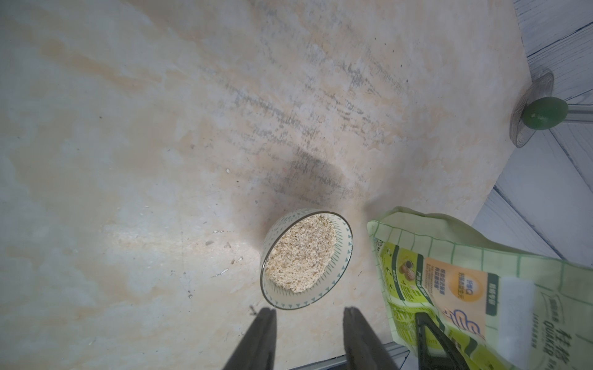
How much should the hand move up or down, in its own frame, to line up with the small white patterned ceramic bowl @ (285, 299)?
Down by 11.9 cm

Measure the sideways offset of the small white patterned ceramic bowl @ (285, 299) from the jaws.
Left by 1.9 cm

